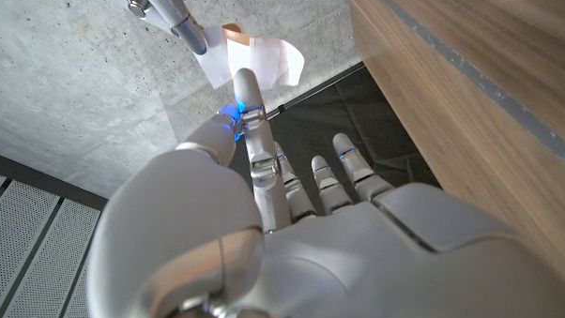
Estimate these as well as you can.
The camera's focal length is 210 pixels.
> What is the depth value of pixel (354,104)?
About 71.4cm from the camera.
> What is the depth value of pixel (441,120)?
About 36.2cm from the camera.
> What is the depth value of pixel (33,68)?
About 65.7cm from the camera.
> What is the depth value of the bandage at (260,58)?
About 19.7cm from the camera.
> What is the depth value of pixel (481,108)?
About 26.7cm from the camera.
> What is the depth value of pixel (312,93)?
About 82.7cm from the camera.
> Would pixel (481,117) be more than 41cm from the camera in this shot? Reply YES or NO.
NO.
